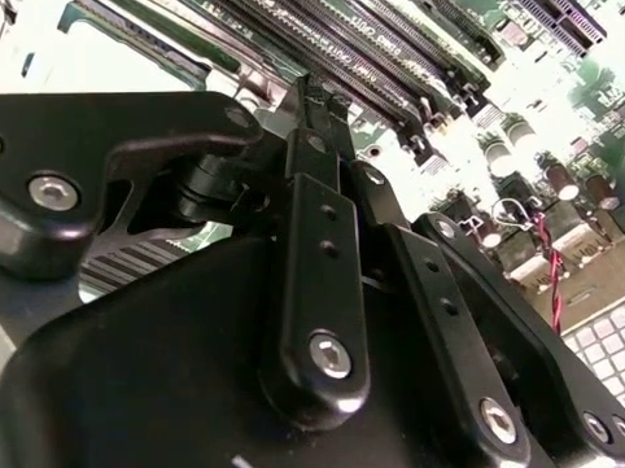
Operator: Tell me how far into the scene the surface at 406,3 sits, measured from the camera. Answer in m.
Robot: About 0.140 m.
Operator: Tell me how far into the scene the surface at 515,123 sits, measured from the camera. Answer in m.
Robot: About 0.169 m.
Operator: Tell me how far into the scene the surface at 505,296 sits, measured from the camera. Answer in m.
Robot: About 0.118 m.
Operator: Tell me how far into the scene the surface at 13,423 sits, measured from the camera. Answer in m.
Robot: About 0.052 m.
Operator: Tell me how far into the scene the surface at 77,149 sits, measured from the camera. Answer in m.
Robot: About 0.082 m.
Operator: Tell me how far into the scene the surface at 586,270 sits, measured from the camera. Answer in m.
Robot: About 0.188 m.
